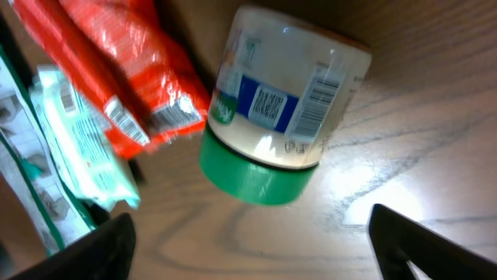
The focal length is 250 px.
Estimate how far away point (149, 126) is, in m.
0.173
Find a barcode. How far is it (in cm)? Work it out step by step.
Position in the image: (178, 115)
Opposite edges: (169, 105), (180, 126)
Size in the image = sqrt((180 - 169)^2 + (126 - 105)^2) = 24 px
True size: about 1.6 cm
Depth = focal length * true size / size in the image = 250 * 1.6 / 24 = 16.7 cm
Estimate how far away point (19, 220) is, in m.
0.339
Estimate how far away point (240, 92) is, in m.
0.106
